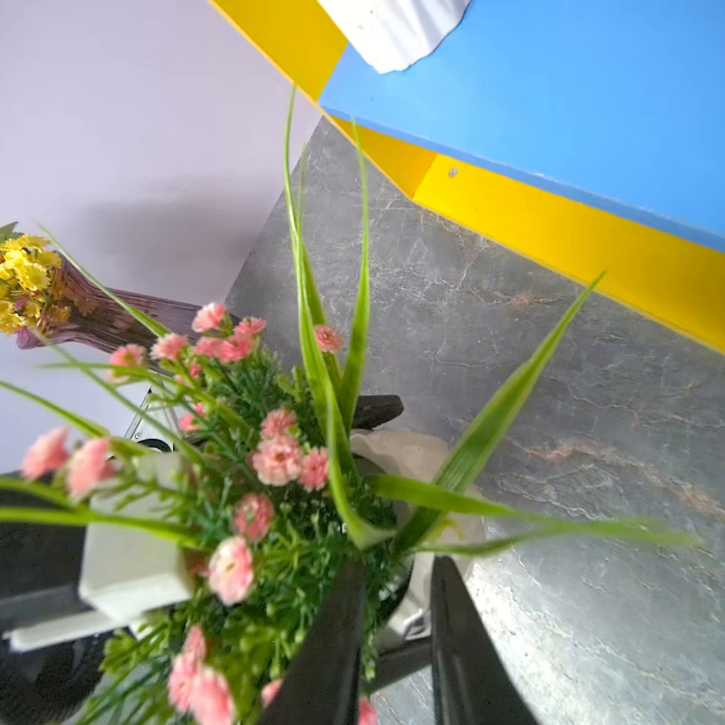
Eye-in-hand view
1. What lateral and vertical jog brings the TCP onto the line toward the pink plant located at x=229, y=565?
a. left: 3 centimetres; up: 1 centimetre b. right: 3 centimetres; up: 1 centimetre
a.
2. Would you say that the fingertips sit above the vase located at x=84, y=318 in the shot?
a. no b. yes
a.
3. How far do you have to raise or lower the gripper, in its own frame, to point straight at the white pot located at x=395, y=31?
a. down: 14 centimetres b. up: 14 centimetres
b.
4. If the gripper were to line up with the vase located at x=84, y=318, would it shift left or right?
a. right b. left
b.
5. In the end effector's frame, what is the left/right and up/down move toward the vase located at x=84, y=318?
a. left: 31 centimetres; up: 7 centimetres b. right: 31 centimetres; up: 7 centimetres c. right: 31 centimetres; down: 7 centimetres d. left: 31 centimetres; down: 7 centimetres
d.
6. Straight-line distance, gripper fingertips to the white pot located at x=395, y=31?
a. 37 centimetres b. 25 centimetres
b.
